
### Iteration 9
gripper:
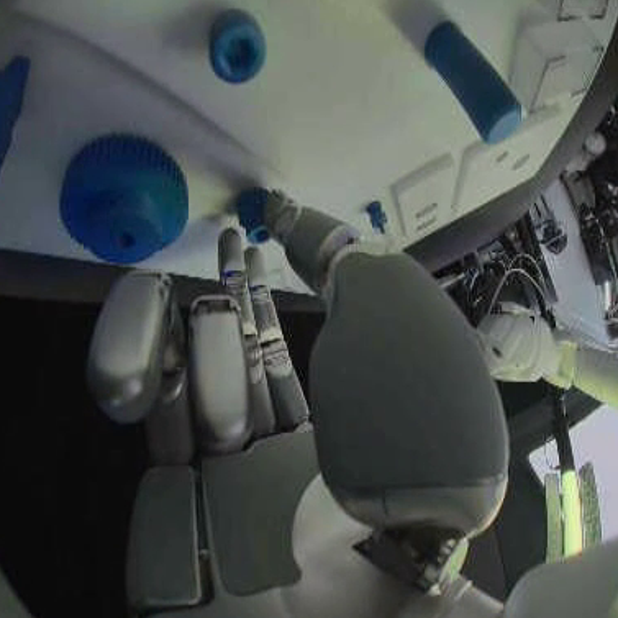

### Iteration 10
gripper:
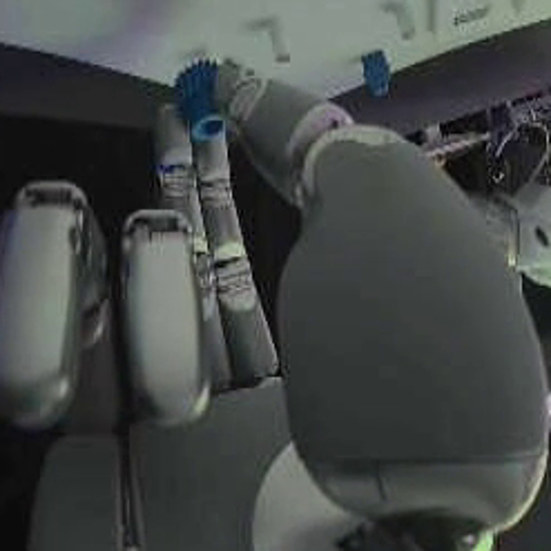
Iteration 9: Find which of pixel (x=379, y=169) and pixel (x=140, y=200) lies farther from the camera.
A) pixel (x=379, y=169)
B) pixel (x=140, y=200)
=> A
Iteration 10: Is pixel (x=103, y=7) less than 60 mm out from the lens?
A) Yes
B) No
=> B
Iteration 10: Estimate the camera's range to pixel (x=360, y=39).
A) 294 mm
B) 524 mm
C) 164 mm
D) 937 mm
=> C
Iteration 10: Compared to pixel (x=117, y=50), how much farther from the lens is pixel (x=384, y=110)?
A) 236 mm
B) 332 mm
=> A
